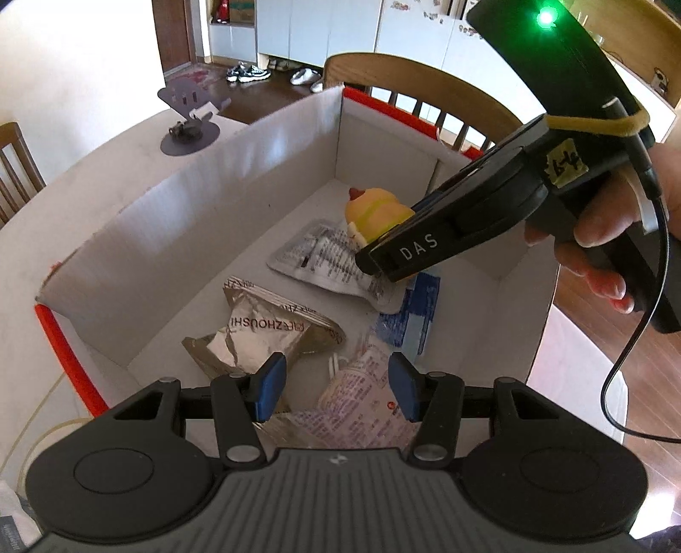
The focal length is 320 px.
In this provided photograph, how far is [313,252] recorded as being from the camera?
0.830 feet

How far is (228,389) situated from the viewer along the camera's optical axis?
0.088 metres

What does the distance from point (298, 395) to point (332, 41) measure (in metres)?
2.106

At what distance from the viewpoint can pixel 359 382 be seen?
167 mm

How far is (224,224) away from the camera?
0.218 meters

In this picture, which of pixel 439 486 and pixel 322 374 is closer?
pixel 439 486

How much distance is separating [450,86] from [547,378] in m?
0.512

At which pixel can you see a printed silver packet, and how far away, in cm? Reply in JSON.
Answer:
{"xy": [328, 255], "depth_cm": 24.9}

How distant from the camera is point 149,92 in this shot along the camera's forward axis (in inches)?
32.84

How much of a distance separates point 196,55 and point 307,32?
4.460 ft

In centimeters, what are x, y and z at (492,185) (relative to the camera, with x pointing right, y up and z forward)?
(5.0, 3.2, 9.0)

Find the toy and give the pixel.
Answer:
(375, 209)

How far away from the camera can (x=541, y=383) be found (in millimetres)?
209

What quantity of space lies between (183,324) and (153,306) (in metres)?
0.029

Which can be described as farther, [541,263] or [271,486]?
[541,263]

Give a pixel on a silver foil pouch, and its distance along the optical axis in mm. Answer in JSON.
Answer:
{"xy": [264, 336], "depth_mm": 185}

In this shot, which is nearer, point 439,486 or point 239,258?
point 439,486

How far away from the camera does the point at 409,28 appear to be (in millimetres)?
1263

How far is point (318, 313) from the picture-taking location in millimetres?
230

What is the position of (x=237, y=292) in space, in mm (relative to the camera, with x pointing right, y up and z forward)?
(-68, -6, 210)

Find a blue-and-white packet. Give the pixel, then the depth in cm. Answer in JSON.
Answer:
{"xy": [413, 315], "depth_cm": 23.0}

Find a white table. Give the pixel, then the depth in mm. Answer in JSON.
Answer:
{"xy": [107, 170], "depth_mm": 308}

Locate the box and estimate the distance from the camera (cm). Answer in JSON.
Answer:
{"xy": [256, 204], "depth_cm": 23.7}
